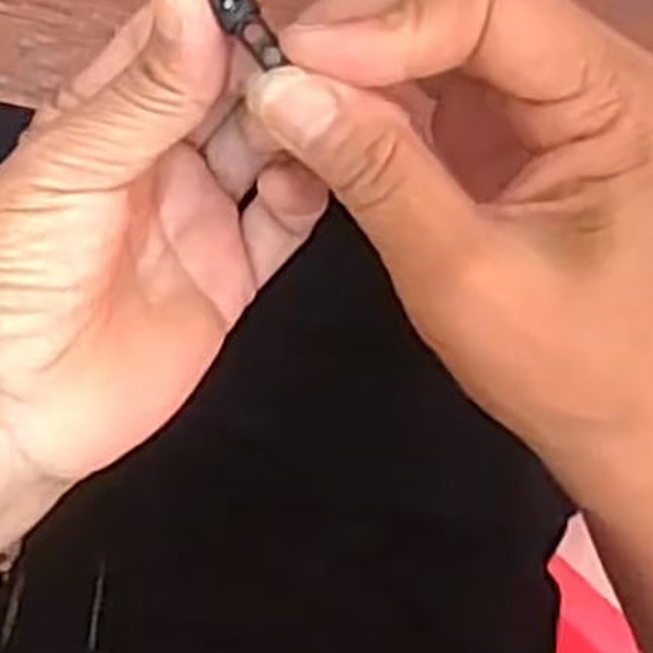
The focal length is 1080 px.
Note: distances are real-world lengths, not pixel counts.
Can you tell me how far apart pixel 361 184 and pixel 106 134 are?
0.056 metres

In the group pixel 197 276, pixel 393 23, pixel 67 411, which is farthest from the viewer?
pixel 197 276

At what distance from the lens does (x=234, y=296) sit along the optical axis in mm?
282

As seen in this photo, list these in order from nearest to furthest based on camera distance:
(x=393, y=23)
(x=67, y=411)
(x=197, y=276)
(x=393, y=23) → (x=67, y=411) → (x=197, y=276)

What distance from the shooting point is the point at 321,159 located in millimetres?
225

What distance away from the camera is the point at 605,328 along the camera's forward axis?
0.757 feet

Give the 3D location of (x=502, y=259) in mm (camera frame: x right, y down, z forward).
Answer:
(35, -14, 220)

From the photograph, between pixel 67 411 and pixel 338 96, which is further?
pixel 67 411

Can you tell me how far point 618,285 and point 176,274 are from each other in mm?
108

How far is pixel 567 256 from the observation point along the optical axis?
0.223 meters

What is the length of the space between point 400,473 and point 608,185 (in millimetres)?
235

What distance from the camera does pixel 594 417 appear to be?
239 mm

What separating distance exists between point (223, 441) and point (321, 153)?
0.220 meters

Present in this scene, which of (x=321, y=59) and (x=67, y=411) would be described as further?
(x=67, y=411)

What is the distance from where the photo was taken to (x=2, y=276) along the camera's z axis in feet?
0.741

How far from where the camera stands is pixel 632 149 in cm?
21.4

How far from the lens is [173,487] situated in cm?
41.6

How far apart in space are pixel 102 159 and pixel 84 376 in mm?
52

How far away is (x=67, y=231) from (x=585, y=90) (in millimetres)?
110

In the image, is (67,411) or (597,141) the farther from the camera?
(67,411)

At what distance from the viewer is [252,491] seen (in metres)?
0.427

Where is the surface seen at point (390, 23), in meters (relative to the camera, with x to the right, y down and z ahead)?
(0.013, -0.060, 0.211)

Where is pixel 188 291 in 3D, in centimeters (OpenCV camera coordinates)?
(-3.5, -0.9, 27.4)
